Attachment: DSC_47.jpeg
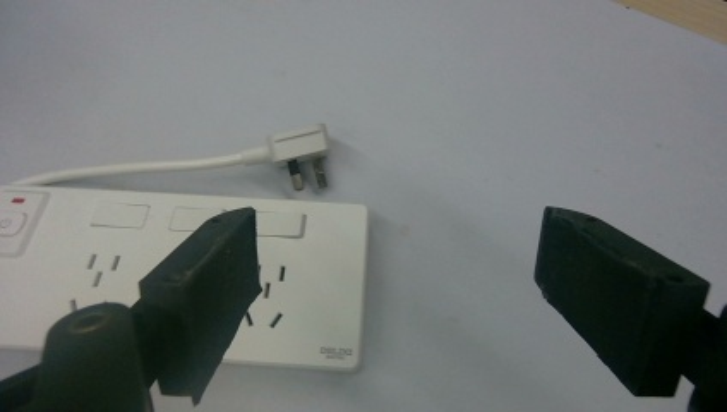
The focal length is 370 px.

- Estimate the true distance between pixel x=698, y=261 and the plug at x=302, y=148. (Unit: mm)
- 242mm
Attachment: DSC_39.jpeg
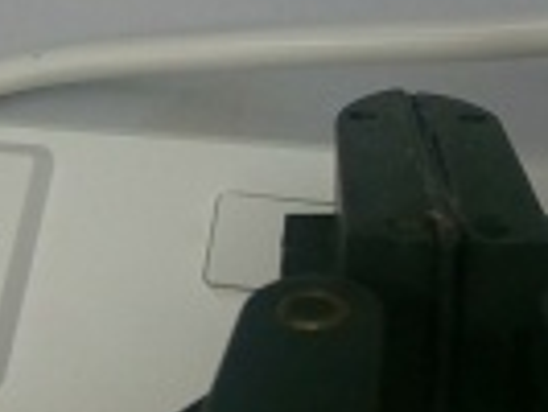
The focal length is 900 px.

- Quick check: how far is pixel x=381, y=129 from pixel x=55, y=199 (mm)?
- 71mm
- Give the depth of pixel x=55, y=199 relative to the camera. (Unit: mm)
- 147mm
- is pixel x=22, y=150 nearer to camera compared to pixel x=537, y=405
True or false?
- false
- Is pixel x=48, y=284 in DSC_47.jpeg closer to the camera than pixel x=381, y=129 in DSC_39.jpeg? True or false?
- false
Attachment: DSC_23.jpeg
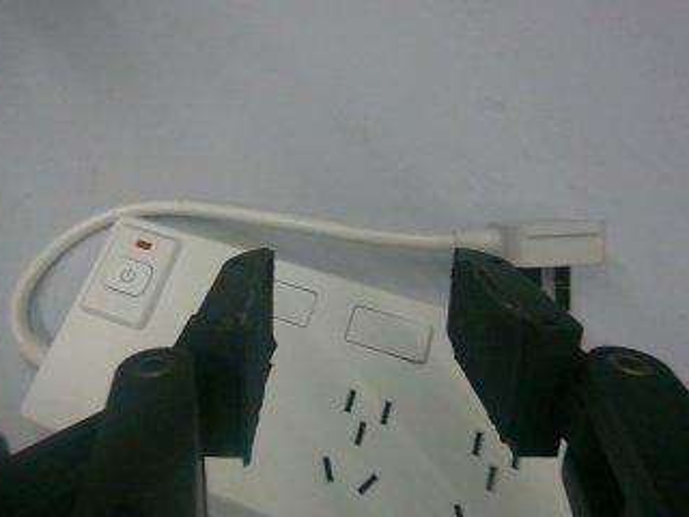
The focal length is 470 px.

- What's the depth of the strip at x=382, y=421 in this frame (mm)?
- 160mm
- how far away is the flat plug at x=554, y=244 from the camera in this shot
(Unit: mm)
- 172mm
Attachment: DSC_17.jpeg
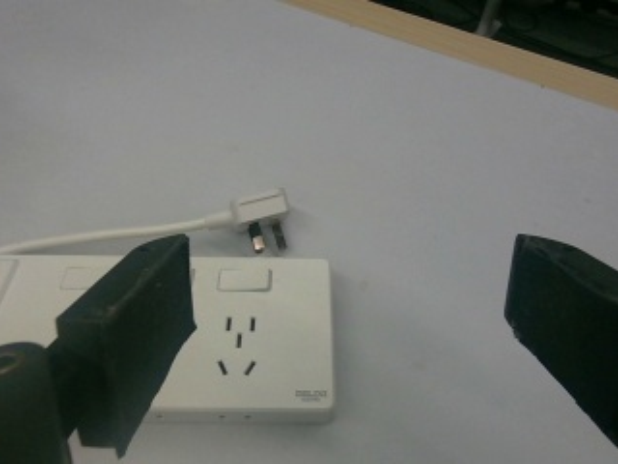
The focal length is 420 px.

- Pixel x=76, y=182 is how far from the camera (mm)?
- 311mm
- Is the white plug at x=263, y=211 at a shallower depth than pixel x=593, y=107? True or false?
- true
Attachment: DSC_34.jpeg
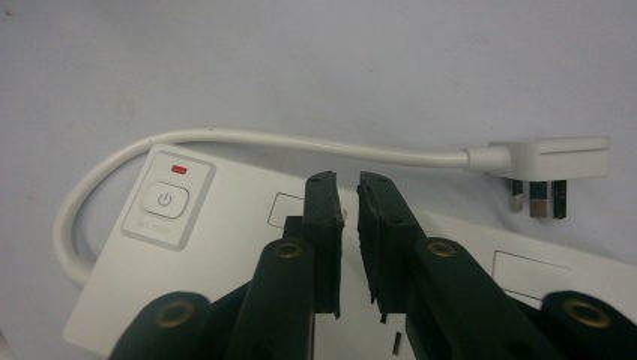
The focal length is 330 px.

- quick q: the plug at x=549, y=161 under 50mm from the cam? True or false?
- false
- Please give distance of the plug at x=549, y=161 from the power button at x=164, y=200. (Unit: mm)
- 155mm
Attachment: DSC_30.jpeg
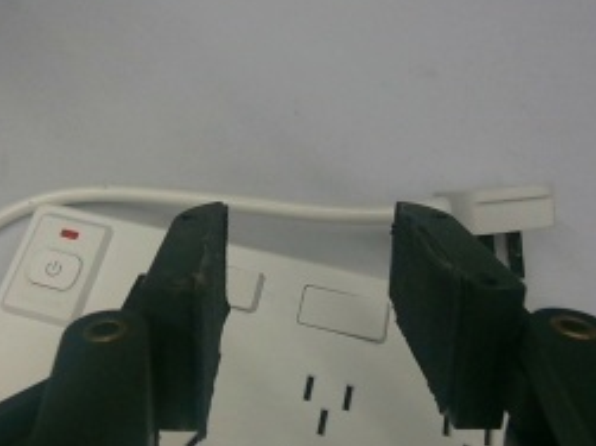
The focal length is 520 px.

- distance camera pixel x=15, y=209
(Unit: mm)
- 212mm
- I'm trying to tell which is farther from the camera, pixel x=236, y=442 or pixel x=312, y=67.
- pixel x=312, y=67
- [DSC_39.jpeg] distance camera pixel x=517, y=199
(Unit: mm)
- 78mm
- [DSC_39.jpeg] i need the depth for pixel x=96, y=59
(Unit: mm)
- 168mm
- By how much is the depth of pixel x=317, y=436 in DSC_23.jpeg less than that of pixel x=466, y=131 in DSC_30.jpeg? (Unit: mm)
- 78mm
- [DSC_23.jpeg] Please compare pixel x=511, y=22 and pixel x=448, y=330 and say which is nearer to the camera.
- pixel x=448, y=330
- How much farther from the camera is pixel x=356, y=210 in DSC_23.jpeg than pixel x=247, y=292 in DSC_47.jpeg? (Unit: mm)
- 127mm
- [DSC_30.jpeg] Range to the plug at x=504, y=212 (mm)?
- 186mm
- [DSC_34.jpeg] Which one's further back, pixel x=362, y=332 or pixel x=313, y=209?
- pixel x=362, y=332
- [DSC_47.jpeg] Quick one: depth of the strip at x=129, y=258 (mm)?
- 195mm
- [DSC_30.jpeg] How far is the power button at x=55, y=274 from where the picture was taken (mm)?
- 179mm
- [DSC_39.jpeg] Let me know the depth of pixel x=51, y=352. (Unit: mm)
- 141mm
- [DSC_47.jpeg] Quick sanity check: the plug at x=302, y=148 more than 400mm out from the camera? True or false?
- false
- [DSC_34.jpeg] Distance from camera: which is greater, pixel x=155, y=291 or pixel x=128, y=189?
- pixel x=128, y=189
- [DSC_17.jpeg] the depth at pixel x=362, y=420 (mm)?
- 220mm
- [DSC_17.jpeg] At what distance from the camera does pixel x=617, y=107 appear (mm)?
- 378mm
